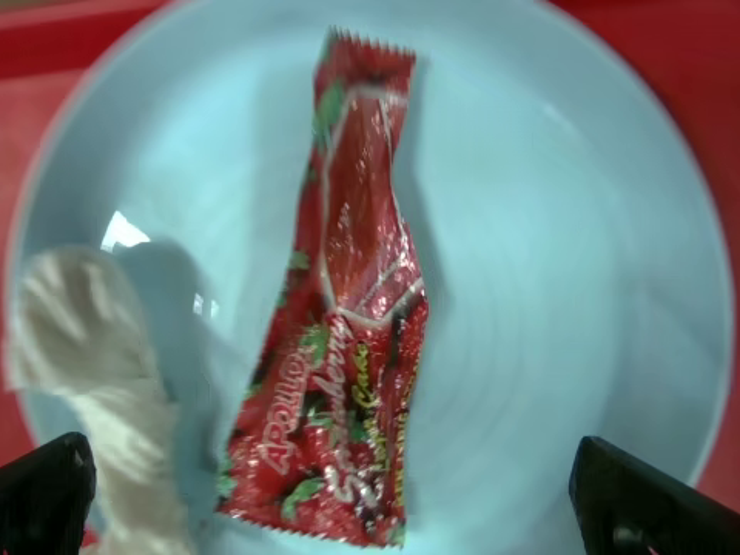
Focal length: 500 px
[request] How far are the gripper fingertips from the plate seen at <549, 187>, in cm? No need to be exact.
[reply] I estimate 9 centimeters.
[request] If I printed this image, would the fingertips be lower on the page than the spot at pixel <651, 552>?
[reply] No.
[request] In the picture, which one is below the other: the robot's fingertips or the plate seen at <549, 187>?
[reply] In the picture, the robot's fingertips are below the plate seen at <549, 187>.
